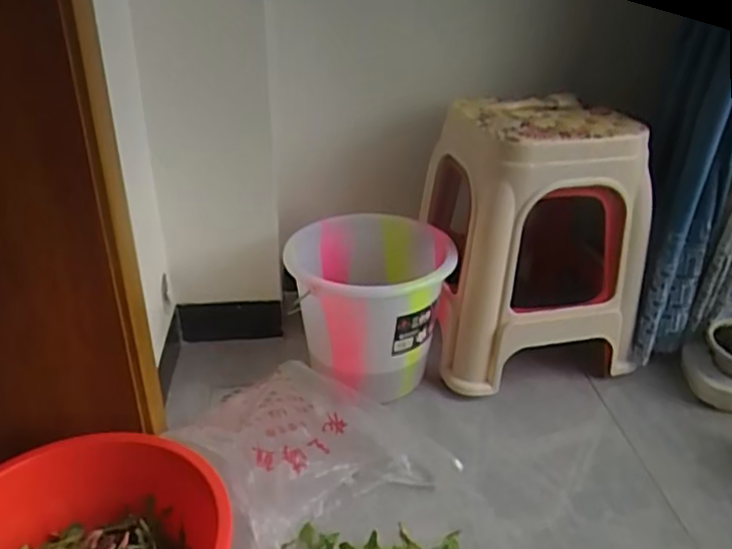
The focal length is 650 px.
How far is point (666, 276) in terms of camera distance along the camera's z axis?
113.3 cm

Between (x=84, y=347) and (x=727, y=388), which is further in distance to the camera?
(x=727, y=388)

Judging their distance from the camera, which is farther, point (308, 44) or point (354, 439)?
point (354, 439)

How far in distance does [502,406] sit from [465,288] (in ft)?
0.767

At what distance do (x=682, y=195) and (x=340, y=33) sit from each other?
0.664 meters

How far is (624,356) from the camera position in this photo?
3.970ft

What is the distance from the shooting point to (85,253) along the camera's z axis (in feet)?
2.778

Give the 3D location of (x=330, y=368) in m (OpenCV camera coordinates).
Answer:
(-0.062, 0.163, 1.126)

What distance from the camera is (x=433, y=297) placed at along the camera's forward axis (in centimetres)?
106.5

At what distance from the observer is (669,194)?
1.097m

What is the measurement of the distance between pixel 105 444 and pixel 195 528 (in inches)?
6.59

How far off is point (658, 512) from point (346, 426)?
493mm

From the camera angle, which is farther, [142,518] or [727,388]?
[727,388]

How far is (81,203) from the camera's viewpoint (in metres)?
0.787

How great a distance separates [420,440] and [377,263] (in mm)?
337

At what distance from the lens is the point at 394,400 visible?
45.66 inches

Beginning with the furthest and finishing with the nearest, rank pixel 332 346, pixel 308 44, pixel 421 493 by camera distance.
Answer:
pixel 332 346, pixel 421 493, pixel 308 44

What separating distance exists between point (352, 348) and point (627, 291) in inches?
20.04

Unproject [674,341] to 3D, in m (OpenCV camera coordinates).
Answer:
(0.591, 0.128, 1.238)

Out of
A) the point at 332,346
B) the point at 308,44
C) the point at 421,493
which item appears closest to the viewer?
the point at 308,44

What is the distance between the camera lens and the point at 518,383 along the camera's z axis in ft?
3.973

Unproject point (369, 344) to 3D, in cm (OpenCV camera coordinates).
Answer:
(0.6, 11.7, 108.7)

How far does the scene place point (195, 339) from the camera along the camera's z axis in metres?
1.325
